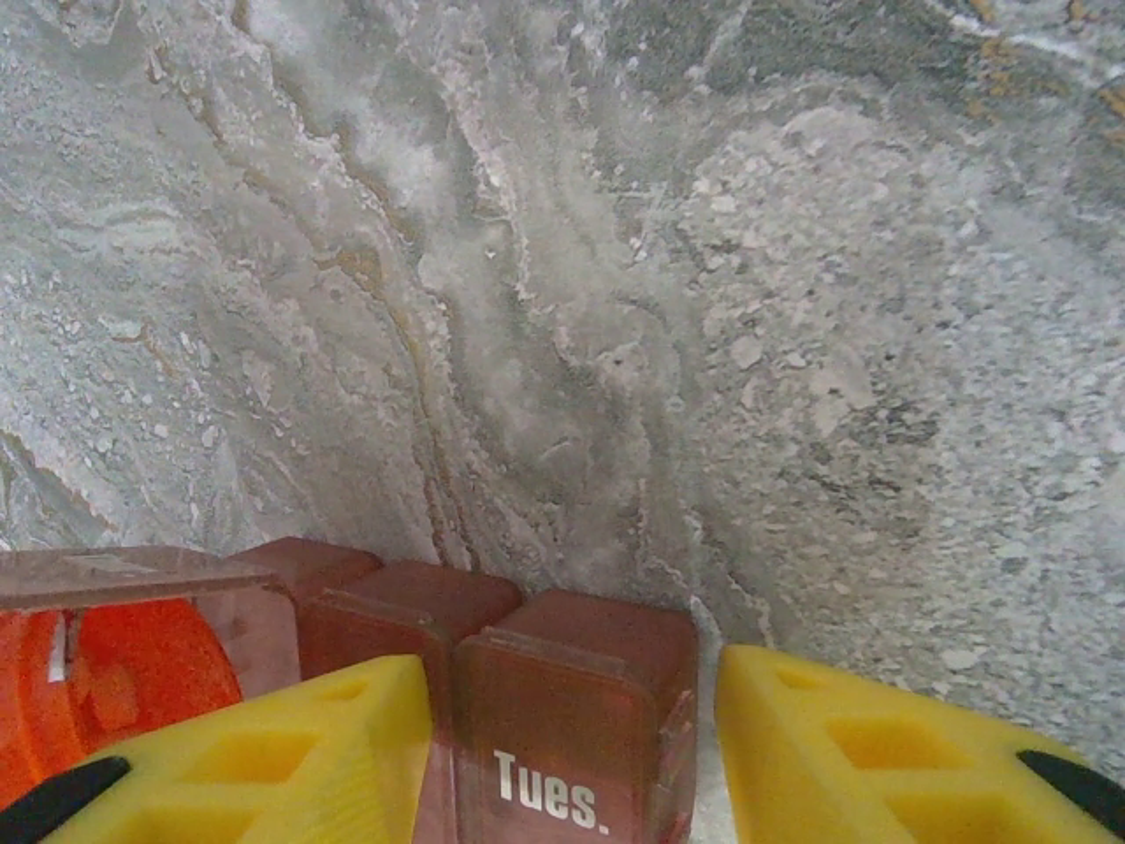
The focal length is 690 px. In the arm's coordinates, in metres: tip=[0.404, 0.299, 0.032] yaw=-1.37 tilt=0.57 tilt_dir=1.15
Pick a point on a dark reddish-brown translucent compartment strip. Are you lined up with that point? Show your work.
Dark reddish-brown translucent compartment strip: pixel (413, 607)
Spot straight below the gripper: (572, 682)
Offset right in the image ≈ -0.023 m
Offset up in the image ≈ 0.009 m
Image right, in the arm's axes = (cos(yaw), sin(yaw)) = (cos(-1.37), sin(-1.37)) = (0.199, -0.980)
Image up, in the arm's axes = (-sin(yaw), cos(yaw)) = (0.980, 0.199)
Move = offset right × image right + offset up × image up = -0.023 × (0.199, -0.980) + 0.009 × (0.980, 0.199) = (0.004, 0.024) m
Goal = tip + move = (0.404, 0.299) + (0.004, 0.024) = (0.408, 0.323) m
Distance to move = √(0.004² + 0.024²) = 0.024 m
Lined up (within 0.02 m)? 0.024 ≥ 0.02, so no
